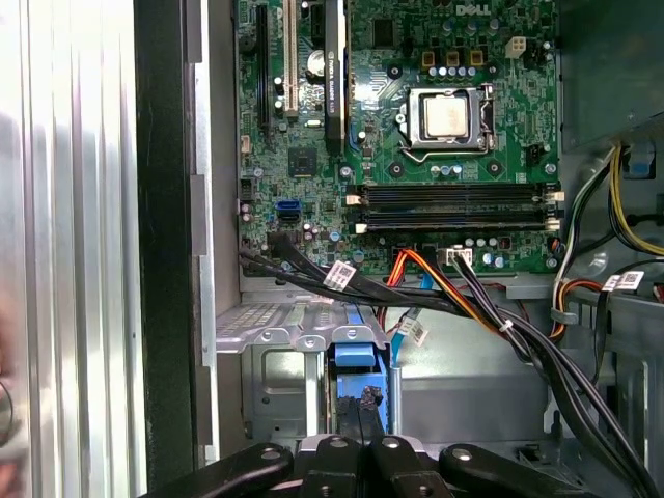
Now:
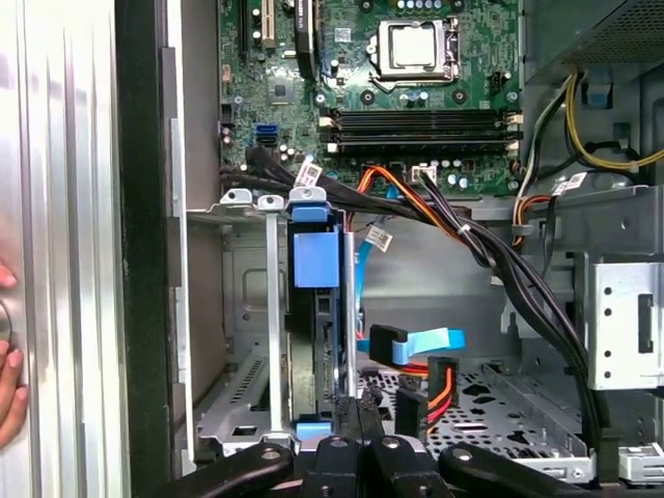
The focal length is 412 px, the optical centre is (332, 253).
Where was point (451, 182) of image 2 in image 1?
[486, 261]
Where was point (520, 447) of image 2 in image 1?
out of view
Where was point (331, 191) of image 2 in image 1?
[364, 290]
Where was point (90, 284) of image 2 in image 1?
[99, 364]
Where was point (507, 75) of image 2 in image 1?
[546, 147]
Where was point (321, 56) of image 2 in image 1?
[348, 130]
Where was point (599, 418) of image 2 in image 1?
out of view
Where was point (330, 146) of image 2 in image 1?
[358, 227]
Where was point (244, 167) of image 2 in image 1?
[265, 247]
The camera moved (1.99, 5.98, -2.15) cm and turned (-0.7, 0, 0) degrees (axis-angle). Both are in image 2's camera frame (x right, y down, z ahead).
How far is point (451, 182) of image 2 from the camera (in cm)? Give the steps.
Match in image 1: (486, 261)
Lens distortion: small
With the camera's turn undone = (486, 261) rotated by (0.7, 0, 0) degrees = (486, 256)
Shift in y = 256 − 182 = 74 px
Pixels from centre = 256 − 253 = 3 px
Depth = (focal length × move down − pixels from centre × move ahead) ÷ shift = (412 × 5.98 − 3 × (-2.15)) ÷ 74 = (2463.76 − (-6.45)) ÷ 74 = 2470.21 ÷ 74 = 33.4 cm
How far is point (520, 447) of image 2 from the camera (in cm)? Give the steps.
Match in image 1: out of view, so can't triangulate
Estimated depth ≈ 22.1 cm
